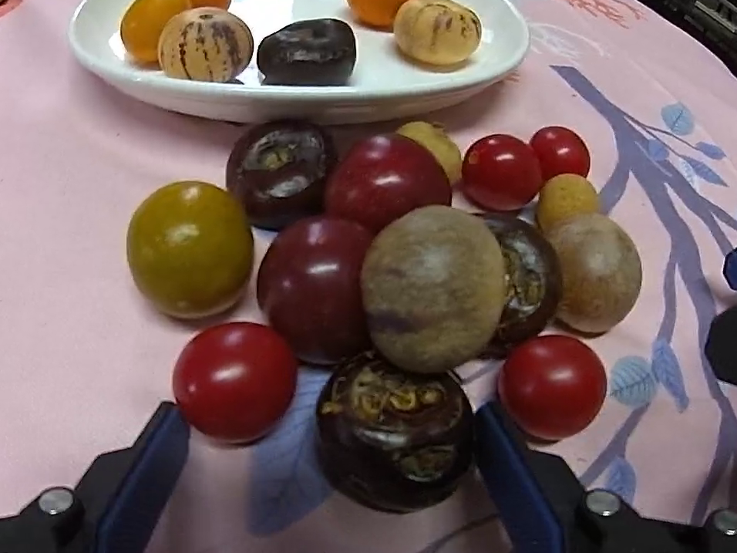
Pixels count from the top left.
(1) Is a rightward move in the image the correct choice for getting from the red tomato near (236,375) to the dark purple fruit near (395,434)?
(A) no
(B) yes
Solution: B
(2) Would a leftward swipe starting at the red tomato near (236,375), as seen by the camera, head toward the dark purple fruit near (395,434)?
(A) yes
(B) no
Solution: B
